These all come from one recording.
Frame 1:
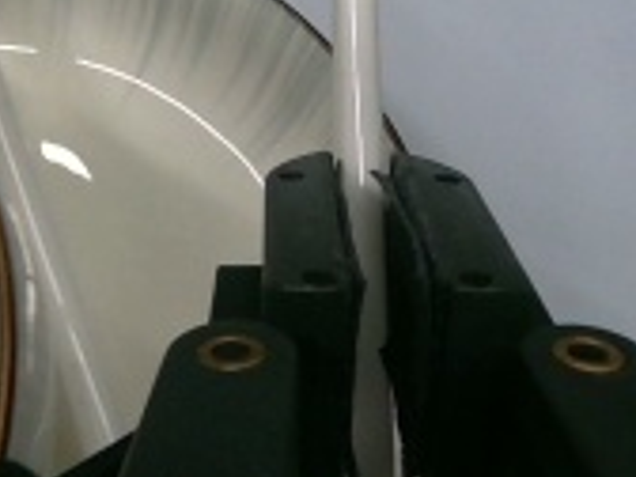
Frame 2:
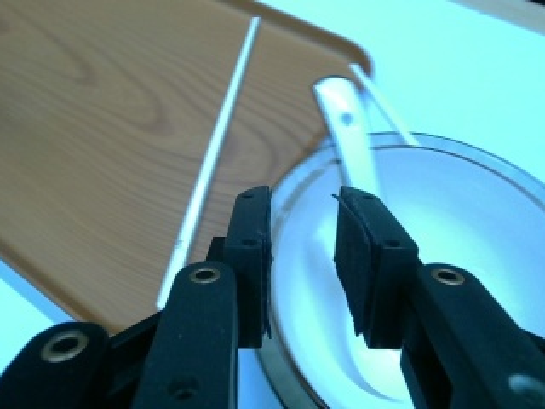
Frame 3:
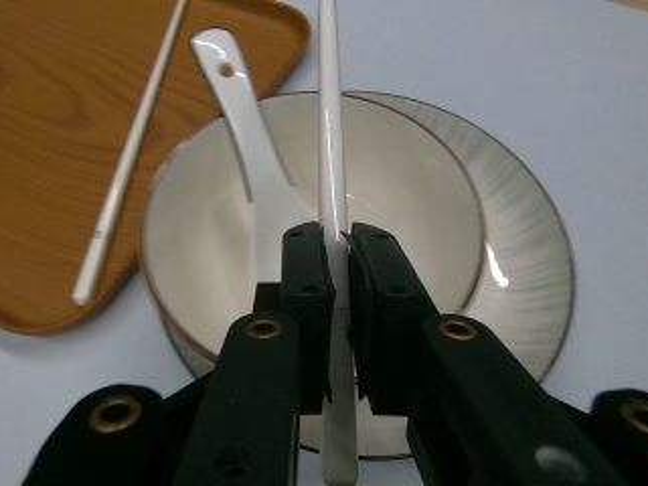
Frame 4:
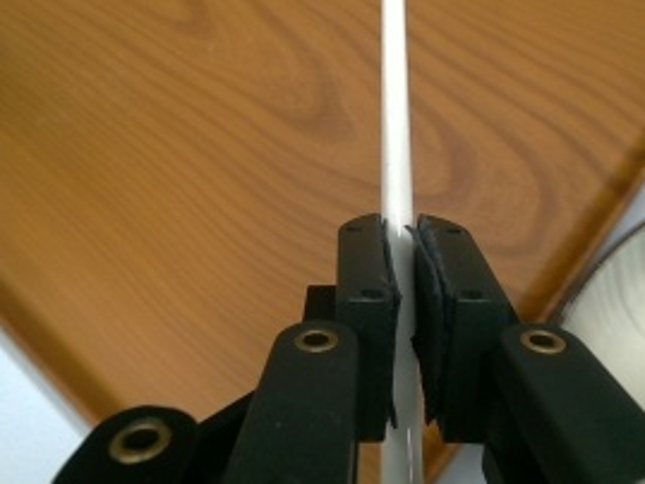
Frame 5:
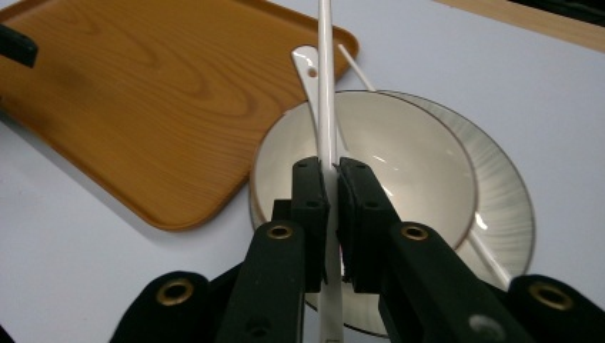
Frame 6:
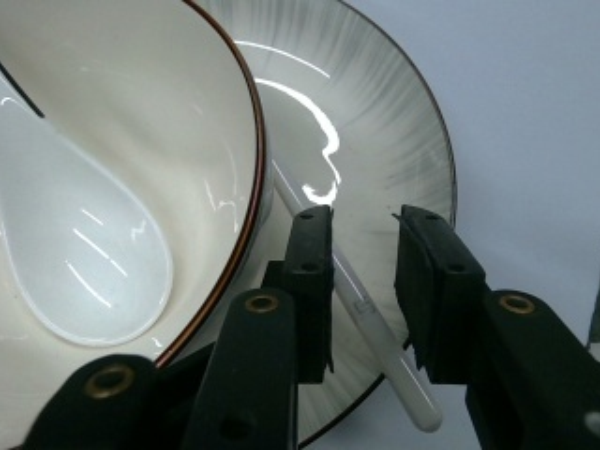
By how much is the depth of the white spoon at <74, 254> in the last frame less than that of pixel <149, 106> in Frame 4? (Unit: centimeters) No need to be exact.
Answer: 7
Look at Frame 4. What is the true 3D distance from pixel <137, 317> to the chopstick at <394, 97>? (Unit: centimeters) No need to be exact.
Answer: 10
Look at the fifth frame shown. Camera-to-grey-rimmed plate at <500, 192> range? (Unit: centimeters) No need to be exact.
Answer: 21
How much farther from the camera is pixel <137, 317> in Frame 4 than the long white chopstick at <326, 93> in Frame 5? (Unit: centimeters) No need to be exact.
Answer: 3
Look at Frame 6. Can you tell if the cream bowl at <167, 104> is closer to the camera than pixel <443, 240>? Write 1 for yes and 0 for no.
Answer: 0
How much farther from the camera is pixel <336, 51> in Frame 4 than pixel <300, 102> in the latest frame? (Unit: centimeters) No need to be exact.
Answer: 4
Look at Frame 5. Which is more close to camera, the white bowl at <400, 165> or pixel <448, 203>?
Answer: pixel <448, 203>
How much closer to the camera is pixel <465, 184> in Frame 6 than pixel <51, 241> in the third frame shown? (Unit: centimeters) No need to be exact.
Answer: 6
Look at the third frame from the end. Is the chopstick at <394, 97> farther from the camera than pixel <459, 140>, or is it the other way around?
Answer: pixel <459, 140>
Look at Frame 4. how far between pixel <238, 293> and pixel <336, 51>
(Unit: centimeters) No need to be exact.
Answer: 10
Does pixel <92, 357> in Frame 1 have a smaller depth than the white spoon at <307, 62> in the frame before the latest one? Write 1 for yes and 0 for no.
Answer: 1
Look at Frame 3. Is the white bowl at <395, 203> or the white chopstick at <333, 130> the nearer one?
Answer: white chopstick
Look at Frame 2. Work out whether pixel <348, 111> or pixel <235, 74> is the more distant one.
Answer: pixel <235, 74>
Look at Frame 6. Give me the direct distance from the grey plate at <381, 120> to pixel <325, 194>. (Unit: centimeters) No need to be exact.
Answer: 3
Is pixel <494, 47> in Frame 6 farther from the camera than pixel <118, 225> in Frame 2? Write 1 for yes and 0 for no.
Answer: 0
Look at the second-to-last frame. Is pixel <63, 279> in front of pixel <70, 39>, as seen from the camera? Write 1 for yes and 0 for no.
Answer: 1
